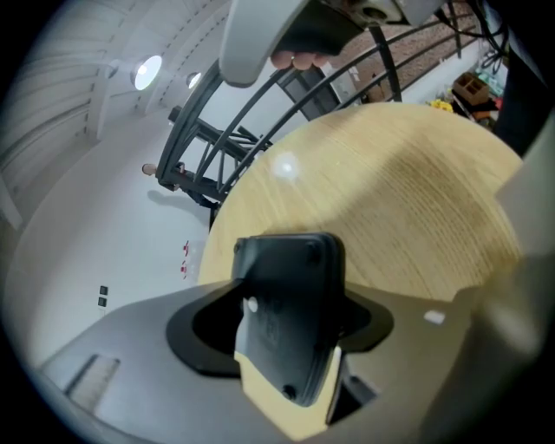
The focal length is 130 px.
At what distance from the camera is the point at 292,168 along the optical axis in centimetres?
17.3

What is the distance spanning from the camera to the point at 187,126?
1.414 ft

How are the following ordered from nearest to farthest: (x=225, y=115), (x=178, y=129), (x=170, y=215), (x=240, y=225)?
(x=240, y=225) < (x=178, y=129) < (x=170, y=215) < (x=225, y=115)

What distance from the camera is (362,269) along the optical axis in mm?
86

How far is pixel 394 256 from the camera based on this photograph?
7.3 cm

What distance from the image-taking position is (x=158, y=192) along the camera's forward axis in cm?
156.0

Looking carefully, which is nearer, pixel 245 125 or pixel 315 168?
pixel 315 168

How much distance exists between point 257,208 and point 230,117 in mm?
5059

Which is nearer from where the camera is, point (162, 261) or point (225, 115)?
point (162, 261)

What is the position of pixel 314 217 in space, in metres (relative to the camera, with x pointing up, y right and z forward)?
(0.002, 0.036, 0.131)

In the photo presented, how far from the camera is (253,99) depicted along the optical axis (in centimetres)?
43.9

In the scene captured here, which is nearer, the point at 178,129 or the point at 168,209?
the point at 178,129

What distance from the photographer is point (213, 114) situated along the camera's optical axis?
10.995 ft

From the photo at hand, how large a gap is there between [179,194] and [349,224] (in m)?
2.498

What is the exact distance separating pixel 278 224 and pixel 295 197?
39 millimetres

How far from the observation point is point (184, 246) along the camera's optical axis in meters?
1.404

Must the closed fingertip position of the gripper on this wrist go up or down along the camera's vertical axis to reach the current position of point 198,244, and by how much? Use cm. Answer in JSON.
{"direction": "down", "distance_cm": 27.5}

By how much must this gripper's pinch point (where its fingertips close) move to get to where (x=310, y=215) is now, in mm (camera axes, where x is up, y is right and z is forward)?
(57, 25, 24)

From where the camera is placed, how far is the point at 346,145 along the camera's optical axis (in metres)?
0.122

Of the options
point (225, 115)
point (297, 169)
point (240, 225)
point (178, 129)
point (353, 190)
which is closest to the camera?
point (353, 190)

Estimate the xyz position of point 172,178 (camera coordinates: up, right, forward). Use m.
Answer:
(0.224, -0.580, 0.574)

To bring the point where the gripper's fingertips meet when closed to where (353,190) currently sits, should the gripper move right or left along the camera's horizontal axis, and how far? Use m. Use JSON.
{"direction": "right", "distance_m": 0.060}

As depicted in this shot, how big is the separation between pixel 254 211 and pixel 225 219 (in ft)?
0.346

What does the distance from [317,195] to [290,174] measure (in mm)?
58

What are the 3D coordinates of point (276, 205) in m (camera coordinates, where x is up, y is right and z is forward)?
(0.019, -0.004, 0.176)

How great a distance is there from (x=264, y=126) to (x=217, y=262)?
5244 millimetres

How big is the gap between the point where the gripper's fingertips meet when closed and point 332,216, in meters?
0.070
